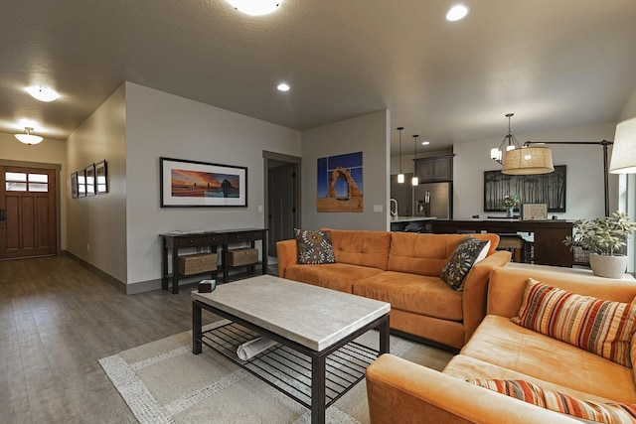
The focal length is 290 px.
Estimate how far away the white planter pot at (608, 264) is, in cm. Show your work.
Edges: (589, 265), (626, 267)
Real span ≈ 24.5 cm
Span in the image = √((626 − 589)² + (267 − 265)²) = 37 px
Distance from the camera = focal length × real span ÷ span in the image = 290 × 24.5 ÷ 37 = 192.0 cm
